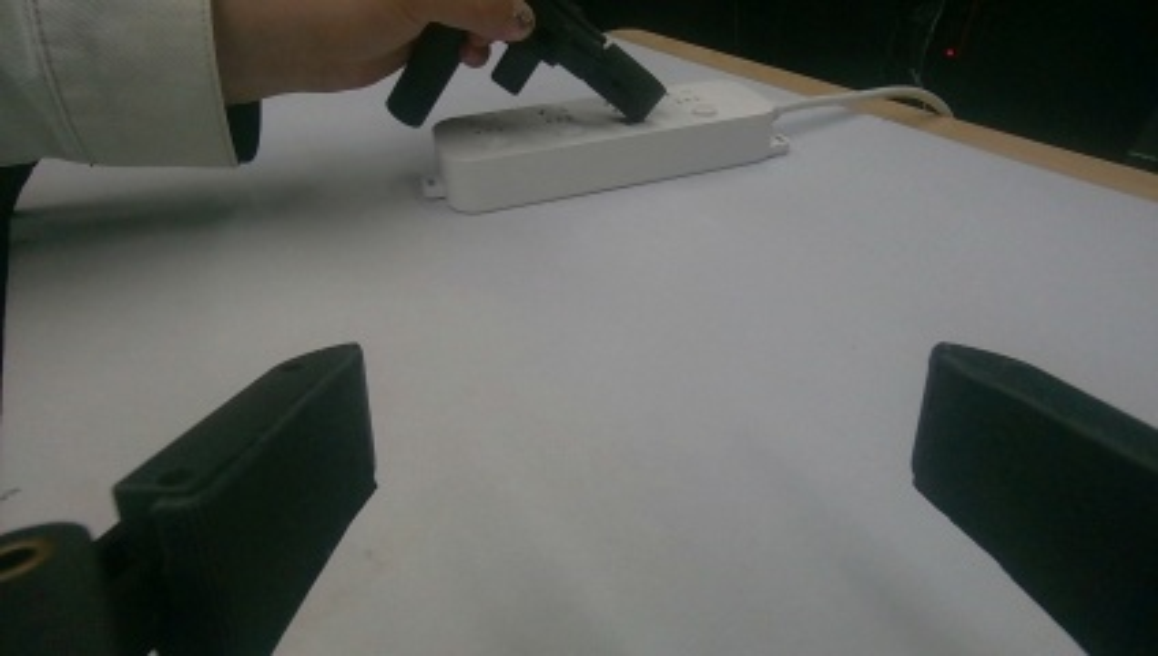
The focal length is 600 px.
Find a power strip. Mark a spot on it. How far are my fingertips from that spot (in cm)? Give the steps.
Where the fingertips would meet: at (625, 362), depth ≈ 11.2 cm
Power strip: at (525, 157), depth ≈ 31.5 cm
Forward = object depth - fingertip depth = 31.5 - 11.2 = 20.3 cm
Right of the fingertips ≈ -3.7 cm
Down from the fingertips ≈ -9.7 cm
Straight-line distance = sqrt(forward^2 + right^2 + down^2) = sqrt(20.3^2 + (-3.7)^2 + (-9.7)^2) = 22.8 cm
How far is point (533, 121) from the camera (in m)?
0.35
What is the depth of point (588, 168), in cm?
33.0
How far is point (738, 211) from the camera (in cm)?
31.8
